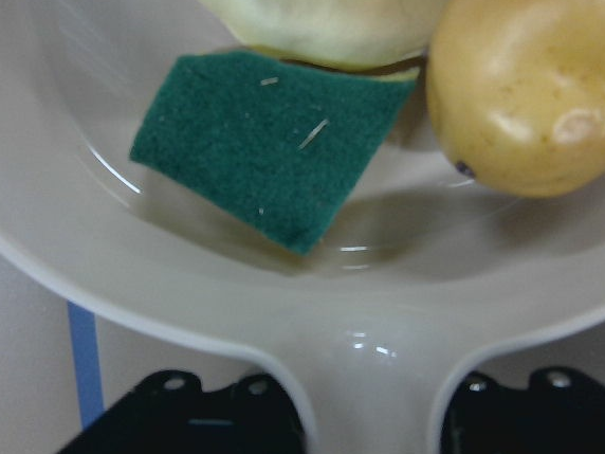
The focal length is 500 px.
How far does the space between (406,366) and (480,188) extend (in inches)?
3.01

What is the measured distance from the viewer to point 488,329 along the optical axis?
134mm

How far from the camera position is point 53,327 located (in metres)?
0.193

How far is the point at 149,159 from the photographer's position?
0.499 ft

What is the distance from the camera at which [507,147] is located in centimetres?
12.5

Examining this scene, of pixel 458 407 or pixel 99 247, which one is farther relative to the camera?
pixel 99 247

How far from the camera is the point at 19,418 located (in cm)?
20.1

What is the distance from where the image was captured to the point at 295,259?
0.169 meters

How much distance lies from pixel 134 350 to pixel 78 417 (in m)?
0.038

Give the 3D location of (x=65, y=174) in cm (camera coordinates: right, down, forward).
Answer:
(-7.7, -1.7, 16.3)

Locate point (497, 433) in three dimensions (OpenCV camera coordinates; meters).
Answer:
(0.038, 0.040, 0.095)

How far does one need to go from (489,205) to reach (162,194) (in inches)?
4.47

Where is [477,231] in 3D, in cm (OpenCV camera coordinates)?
(6.1, 0.1, 17.0)

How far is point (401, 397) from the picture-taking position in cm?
11.8

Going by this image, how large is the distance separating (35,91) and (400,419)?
14.8 centimetres

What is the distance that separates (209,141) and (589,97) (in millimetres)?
103

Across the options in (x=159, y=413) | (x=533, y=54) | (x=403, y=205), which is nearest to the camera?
(x=159, y=413)

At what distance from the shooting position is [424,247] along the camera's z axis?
0.171 metres

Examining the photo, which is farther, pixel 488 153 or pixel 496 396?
pixel 488 153

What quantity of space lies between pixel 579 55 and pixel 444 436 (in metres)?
0.095

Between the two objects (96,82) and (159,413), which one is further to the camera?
(96,82)

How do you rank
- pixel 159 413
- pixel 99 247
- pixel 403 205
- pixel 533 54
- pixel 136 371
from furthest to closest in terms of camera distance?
pixel 136 371 > pixel 403 205 > pixel 99 247 > pixel 533 54 > pixel 159 413

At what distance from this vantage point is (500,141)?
4.93 inches
